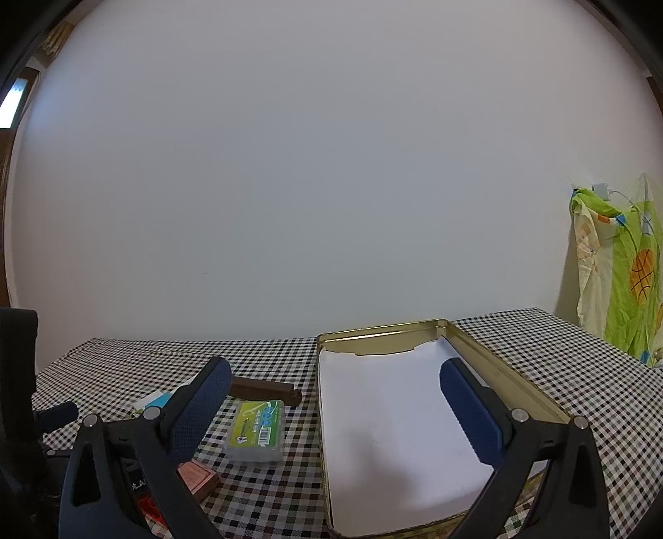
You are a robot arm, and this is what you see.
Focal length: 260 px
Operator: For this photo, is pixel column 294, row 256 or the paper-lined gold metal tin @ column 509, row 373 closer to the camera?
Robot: paper-lined gold metal tin @ column 509, row 373
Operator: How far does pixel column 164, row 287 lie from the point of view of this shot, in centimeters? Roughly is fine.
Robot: 43
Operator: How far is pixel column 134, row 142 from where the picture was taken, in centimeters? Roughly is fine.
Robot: 35
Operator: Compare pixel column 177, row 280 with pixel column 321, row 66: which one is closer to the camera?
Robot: pixel column 321, row 66
